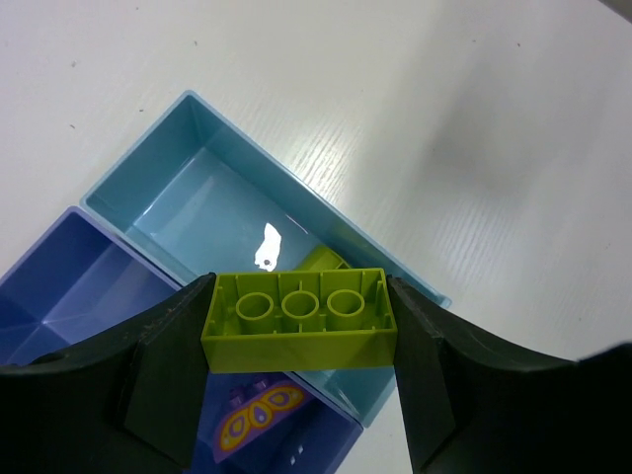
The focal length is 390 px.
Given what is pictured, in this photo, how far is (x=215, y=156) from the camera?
9.79 inches

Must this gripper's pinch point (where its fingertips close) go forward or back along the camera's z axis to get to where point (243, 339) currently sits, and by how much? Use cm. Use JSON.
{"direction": "back", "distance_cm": 2.6}

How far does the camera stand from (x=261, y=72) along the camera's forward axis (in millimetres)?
267

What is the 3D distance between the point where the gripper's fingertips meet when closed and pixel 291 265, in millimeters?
101

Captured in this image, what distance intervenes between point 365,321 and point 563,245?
0.231 metres

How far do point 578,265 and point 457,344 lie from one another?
0.886ft

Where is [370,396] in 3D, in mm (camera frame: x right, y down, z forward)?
(25, 77, 187)

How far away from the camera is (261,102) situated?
264mm

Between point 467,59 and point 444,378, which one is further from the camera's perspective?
point 467,59

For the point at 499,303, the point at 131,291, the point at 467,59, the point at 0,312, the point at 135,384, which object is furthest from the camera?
the point at 467,59

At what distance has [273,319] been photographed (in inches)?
5.22

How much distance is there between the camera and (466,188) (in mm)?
284

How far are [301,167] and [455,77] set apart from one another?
0.141 m

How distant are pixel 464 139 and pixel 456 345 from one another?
24.2 cm

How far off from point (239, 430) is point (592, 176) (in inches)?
12.47

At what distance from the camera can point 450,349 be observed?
80 mm

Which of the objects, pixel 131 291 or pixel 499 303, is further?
pixel 499 303

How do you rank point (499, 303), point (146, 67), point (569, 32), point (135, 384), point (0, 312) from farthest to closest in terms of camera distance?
point (569, 32) > point (499, 303) > point (146, 67) > point (0, 312) > point (135, 384)

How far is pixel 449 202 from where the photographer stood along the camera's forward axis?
0.919 feet

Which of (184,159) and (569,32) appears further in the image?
(569,32)

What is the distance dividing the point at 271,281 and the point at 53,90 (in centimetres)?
20.9

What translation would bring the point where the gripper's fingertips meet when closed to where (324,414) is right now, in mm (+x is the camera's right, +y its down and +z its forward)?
(9, 79, 64)

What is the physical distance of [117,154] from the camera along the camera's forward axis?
243mm

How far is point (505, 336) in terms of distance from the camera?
275 mm

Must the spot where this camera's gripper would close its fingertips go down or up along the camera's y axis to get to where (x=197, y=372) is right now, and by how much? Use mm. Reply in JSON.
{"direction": "down", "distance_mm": 24}

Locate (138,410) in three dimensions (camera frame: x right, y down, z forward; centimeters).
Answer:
(-3.8, 3.7, 8.2)

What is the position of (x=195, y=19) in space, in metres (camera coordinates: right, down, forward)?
(-0.086, -0.150, 0.263)
